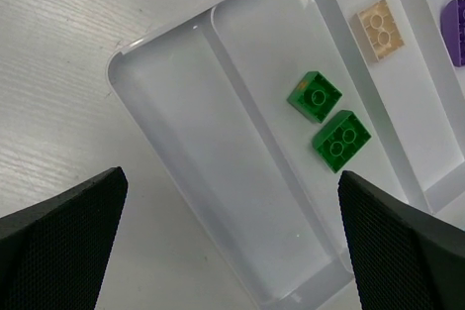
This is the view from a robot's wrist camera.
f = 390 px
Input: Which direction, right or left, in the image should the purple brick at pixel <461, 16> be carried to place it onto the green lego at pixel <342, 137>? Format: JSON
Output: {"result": "left"}
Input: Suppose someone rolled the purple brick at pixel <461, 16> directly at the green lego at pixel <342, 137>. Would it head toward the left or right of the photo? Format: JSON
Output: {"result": "left"}
